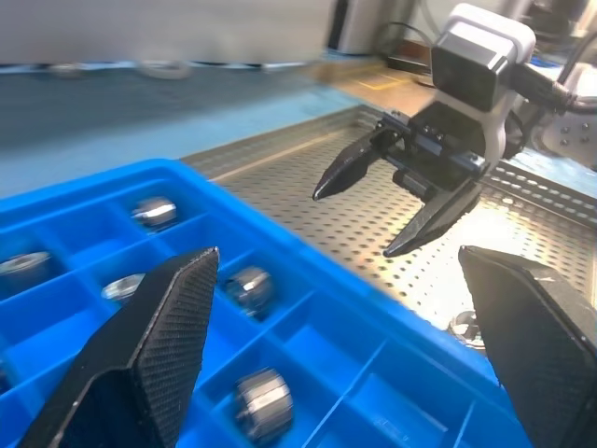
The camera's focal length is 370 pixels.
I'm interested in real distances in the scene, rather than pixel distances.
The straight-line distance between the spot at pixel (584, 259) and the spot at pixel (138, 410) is 50.6 cm.
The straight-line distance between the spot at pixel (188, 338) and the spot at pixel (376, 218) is 35.5 cm.
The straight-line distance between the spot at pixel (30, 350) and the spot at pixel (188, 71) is 63.8 cm.
